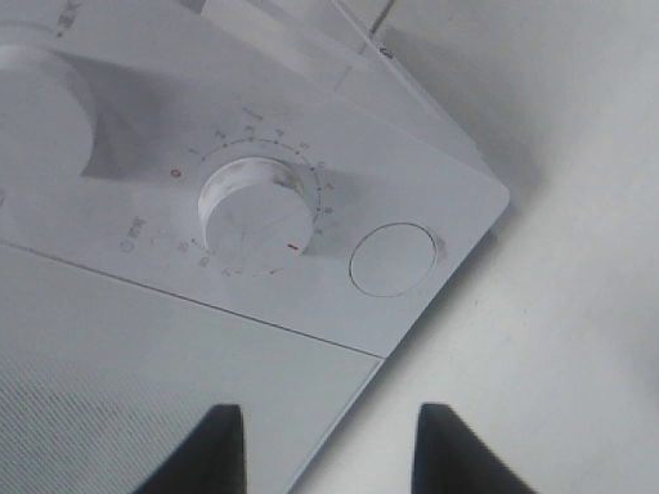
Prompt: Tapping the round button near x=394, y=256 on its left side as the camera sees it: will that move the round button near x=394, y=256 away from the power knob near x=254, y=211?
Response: yes

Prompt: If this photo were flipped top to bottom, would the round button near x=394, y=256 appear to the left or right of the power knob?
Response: right

